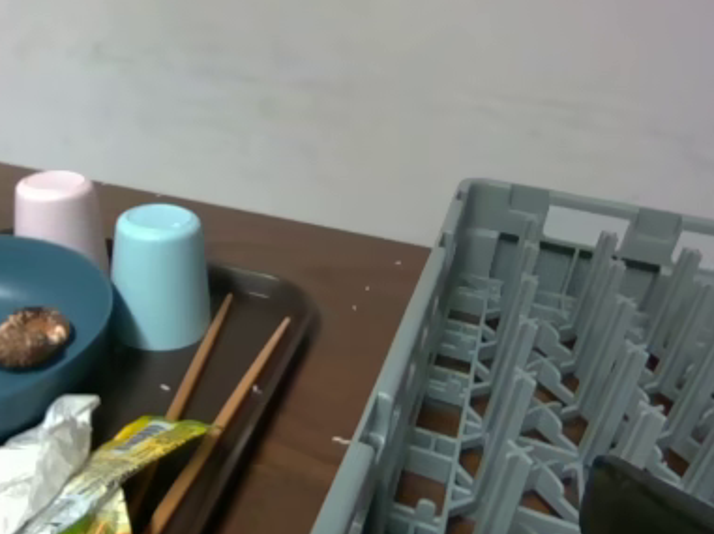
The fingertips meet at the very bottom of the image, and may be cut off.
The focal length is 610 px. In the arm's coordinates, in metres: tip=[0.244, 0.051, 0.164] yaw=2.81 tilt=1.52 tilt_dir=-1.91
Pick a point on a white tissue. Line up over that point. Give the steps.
White tissue: pixel (10, 478)
Going straight down, the gripper lands: below the image
Gap right in the image ≈ -0.110 m
Gap up in the image ≈ 0.129 m
Image right, in the arm's axes = (cos(yaw), sin(yaw)) = (cos(2.81), sin(2.81)) = (-0.946, 0.326)
Image up, in the arm's axes = (-sin(yaw), cos(yaw)) = (-0.326, -0.946)
Move = gap right * image right + gap up * image up = -0.110 * (-0.946, 0.326) + 0.129 * (-0.326, -0.946) = (0.062, -0.158) m
New position = tip + move = (0.244, 0.051) + (0.062, -0.158) = (0.306, -0.107) m
Length of the move = sqrt(0.062^2 + (-0.158)^2) = 0.170 m
Lined up before the move (within 0.02 m)? 0.170 >= 0.02, so no
